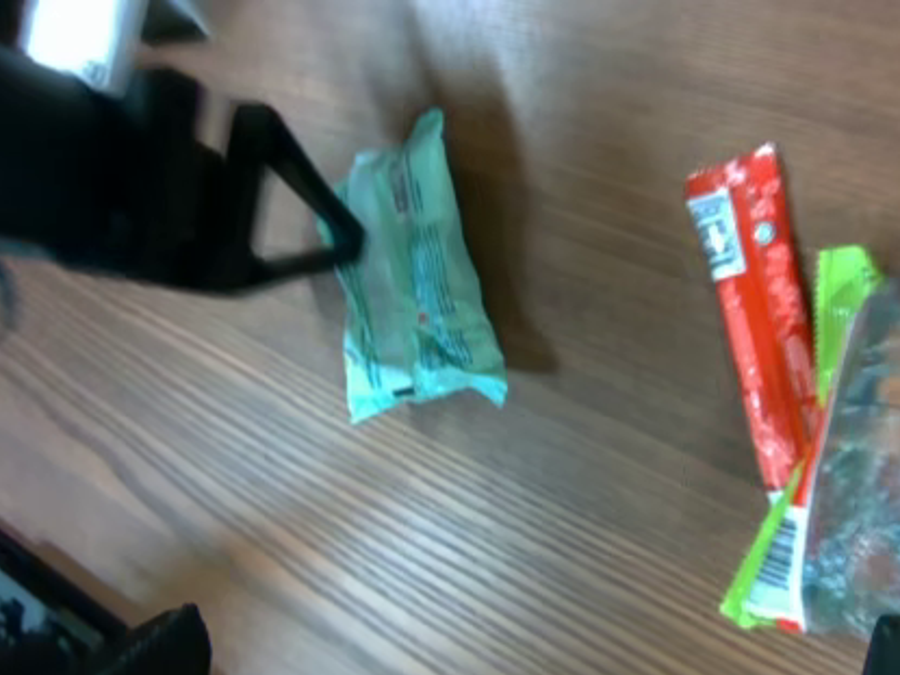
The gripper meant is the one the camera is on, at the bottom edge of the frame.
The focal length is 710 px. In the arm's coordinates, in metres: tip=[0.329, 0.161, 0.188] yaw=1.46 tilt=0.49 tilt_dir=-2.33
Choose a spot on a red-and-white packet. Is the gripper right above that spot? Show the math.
Red-and-white packet: at (738, 198)
Going straight down, the gripper lands at: (739, 412)
Error right in the picture: about -0.003 m
Error up in the picture: about 0.081 m
Picture right, in the arm's axes = (cos(yaw), sin(yaw)) = (cos(1.46), sin(1.46)) = (0.111, 0.994)
Picture up, in the arm's axes = (-sin(yaw), cos(yaw)) = (-0.994, 0.111)
Move = error right * picture right + error up * picture up = -0.003 * (0.111, 0.994) + 0.081 * (-0.994, 0.111) = (-0.081, 0.006) m
Goal = tip + move = (0.329, 0.161) + (-0.081, 0.006) = (0.248, 0.167) m
Distance to move = sqrt((-0.081)^2 + 0.006^2) = 0.081 m
Lined up (within 0.02 m)? 0.081 >= 0.02, so no
